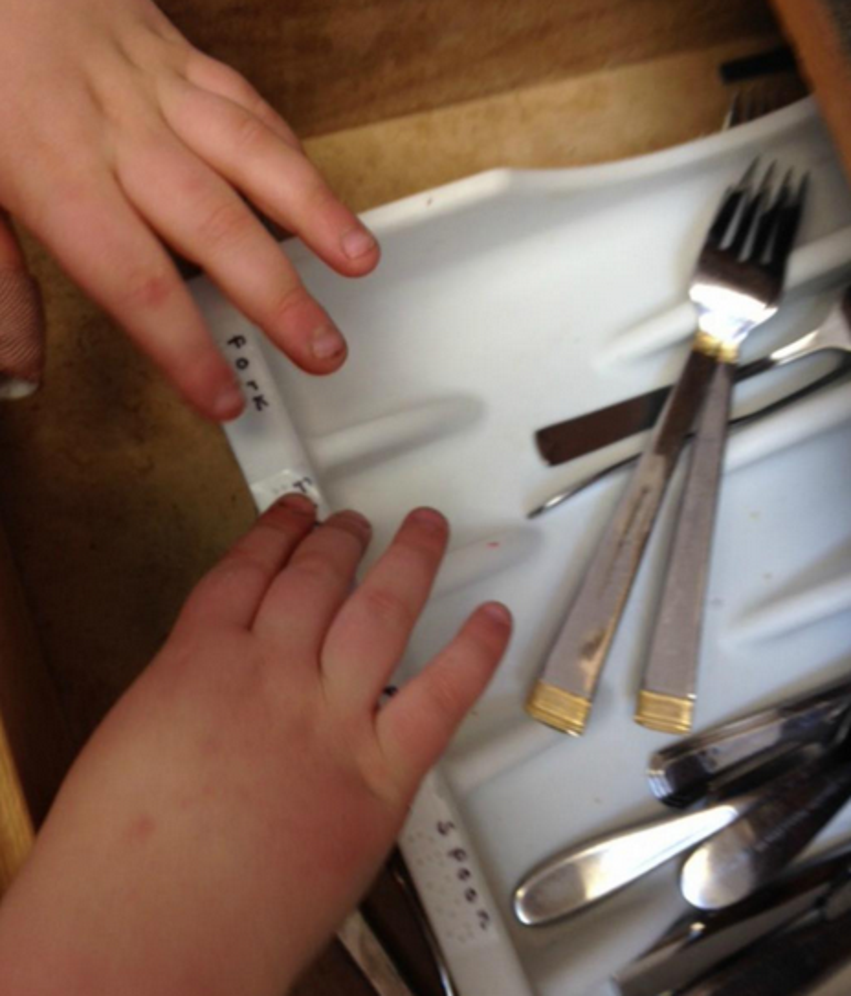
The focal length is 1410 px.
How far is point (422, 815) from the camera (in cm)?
39.6
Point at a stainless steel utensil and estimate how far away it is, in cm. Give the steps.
Position in the image: (620, 549)
Edges: (549, 725), (763, 191)
Size in pixels = √((763 - 549)² + (725 - 191)²) = 575 px
Real size ≈ 18.0 cm
Distance = focal length × real size / size in pixels = 1410 × 18.0 / 575 = 44.1 cm
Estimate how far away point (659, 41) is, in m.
0.48
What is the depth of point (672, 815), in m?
0.43
